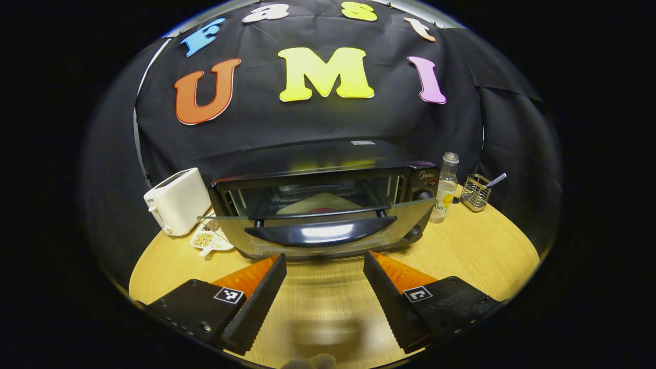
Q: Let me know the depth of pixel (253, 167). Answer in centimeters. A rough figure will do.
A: approximately 22 centimeters
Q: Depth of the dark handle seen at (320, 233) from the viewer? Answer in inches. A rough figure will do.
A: approximately 5 inches
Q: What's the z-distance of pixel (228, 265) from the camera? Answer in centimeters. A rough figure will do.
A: approximately 24 centimeters
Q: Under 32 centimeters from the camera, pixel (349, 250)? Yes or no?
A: yes
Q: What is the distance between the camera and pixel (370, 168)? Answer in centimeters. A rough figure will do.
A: approximately 18 centimeters
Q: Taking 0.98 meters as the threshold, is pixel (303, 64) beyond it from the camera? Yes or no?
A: no
